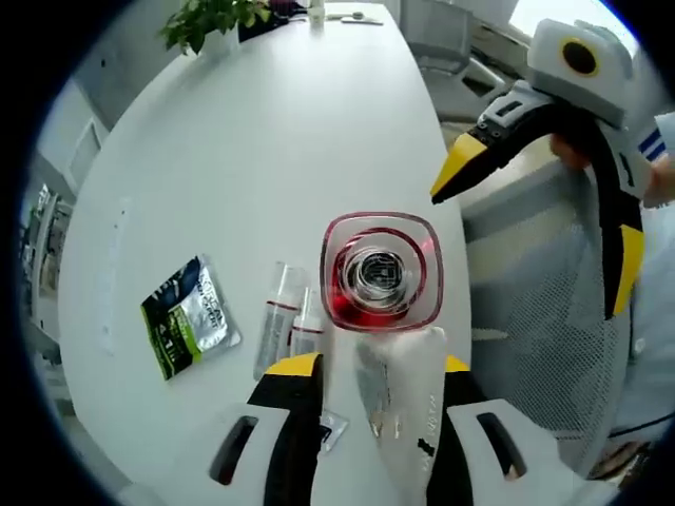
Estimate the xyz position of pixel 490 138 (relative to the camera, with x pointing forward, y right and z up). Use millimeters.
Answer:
(102, 78, 71)

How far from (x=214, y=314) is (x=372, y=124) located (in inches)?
13.08

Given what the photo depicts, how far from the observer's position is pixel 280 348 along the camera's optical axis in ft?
0.604

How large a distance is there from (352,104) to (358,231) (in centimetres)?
33.6

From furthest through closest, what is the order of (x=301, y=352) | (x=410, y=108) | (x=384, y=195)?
(x=410, y=108) → (x=384, y=195) → (x=301, y=352)

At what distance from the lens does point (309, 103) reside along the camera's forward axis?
301 millimetres

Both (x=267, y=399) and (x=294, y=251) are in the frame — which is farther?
(x=294, y=251)

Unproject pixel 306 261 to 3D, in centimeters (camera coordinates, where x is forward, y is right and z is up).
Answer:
(23.4, -5.6, -0.4)

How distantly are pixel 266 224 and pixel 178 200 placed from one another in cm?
16.9

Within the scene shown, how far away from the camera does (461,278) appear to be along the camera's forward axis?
23.8cm

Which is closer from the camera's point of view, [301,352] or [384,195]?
[301,352]

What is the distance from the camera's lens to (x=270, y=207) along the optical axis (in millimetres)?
248

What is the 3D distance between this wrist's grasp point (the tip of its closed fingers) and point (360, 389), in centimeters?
11.6

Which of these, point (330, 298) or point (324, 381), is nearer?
point (330, 298)

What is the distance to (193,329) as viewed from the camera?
7.94 inches

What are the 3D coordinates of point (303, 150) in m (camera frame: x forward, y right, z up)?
(0.272, -0.076, 0.147)

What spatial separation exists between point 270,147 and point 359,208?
16.3 centimetres

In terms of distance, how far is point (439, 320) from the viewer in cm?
22.5

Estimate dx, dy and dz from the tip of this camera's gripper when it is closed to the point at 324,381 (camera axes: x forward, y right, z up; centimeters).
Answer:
(7.9, -3.4, -7.6)

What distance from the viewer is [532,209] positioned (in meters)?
0.188

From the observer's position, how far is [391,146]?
0.281 metres

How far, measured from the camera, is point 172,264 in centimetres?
22.1

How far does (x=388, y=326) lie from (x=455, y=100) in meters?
1.202

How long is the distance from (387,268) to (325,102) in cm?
35.6

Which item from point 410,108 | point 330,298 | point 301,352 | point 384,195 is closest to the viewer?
point 330,298

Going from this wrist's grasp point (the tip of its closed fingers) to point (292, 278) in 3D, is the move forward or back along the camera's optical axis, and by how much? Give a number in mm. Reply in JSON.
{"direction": "forward", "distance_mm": 82}

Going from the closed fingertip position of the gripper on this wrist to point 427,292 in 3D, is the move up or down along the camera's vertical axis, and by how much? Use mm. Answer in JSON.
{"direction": "up", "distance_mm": 39}
